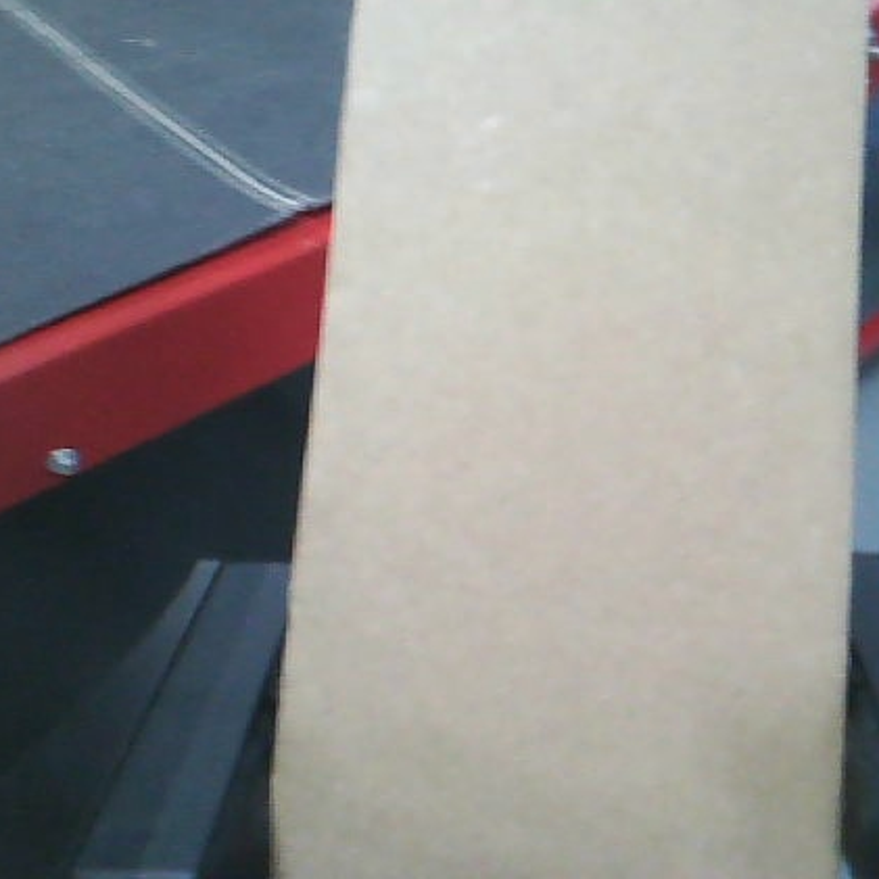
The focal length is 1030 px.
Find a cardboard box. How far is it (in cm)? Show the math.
Position in the image: (589, 295)
Endpoints: (317, 368), (855, 387)
Size in pixels = sqrt((855 - 317)^2 + (387 - 368)^2) = 538 px
Actual size: about 4.8 cm
Distance from the camera = focal length * actual size / size in pixels = 1030 * 4.8 / 538 = 9.2 cm
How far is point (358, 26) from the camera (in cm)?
9.7
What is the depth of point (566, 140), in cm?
9.4
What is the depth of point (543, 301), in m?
0.091
